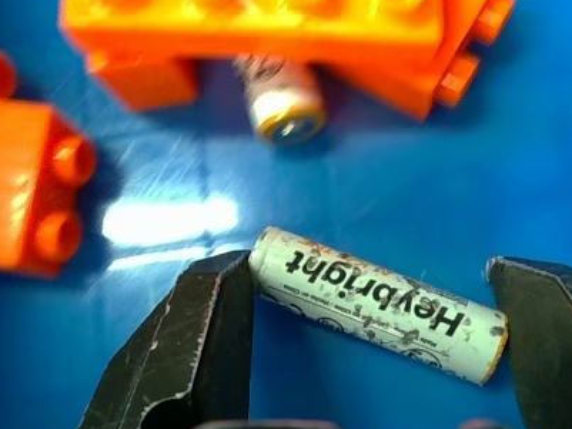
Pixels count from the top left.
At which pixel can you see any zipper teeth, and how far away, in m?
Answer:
Zipper teeth not visible.
